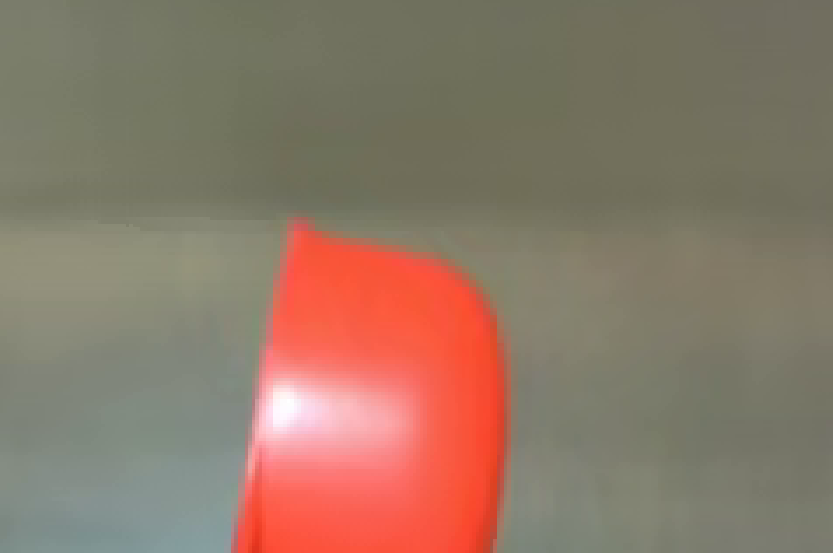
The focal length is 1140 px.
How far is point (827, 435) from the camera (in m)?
0.507
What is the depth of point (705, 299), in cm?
53.7
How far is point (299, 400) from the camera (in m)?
0.124
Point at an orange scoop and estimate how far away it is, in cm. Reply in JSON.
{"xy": [379, 428], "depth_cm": 12.4}
